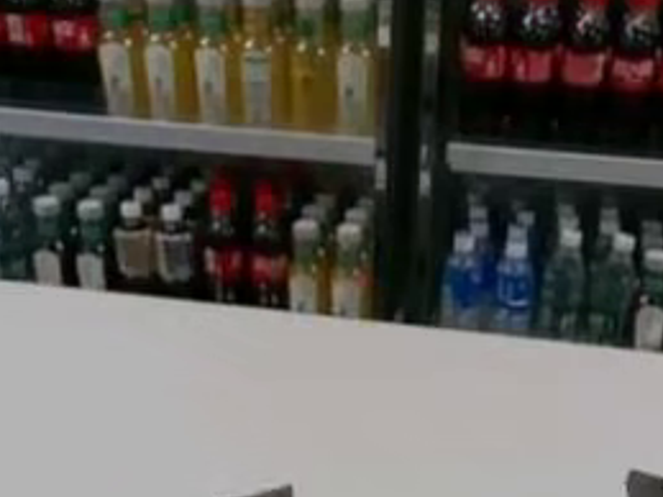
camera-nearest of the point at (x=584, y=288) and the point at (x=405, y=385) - the point at (x=405, y=385)
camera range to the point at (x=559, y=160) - 1.20 m
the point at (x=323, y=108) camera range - 1.31 m
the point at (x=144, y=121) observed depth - 1.35 m
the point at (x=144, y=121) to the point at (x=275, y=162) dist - 0.23 m
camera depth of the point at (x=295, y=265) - 1.38 m
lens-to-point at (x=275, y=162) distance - 1.48 m
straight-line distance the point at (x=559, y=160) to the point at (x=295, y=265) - 0.45 m
